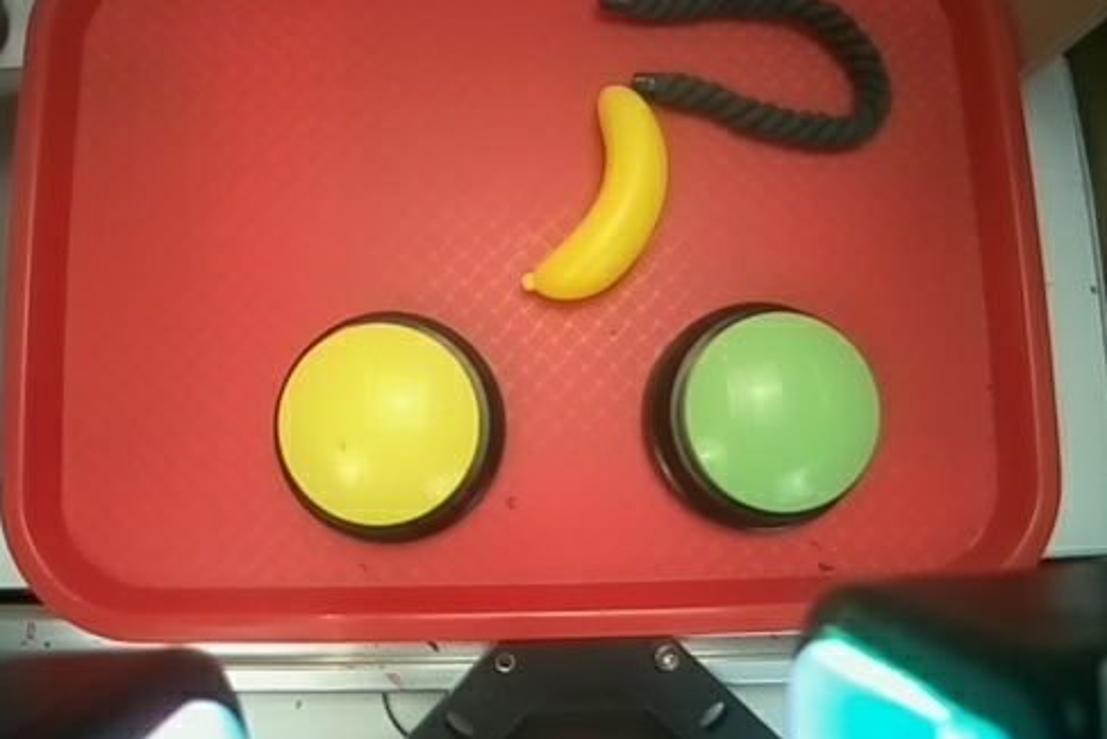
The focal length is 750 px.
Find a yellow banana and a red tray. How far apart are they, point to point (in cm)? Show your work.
Yellow banana: at (610, 194), depth ≈ 28.9 cm
Red tray: at (178, 171), depth ≈ 30.6 cm
Gap in the image plane ≈ 17.8 cm
Depth gap = 30.6 − 28.9 = 1.7 cm
Straight-line distance = √(gap in the image plane² + depth gap²) = √(17.8² + 1.7²) = 17.9 cm
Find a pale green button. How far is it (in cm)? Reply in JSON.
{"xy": [773, 412], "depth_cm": 27.0}
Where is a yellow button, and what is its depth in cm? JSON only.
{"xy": [387, 424], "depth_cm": 27.0}
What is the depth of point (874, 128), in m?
0.305
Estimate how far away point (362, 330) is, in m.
0.275
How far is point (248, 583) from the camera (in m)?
0.294
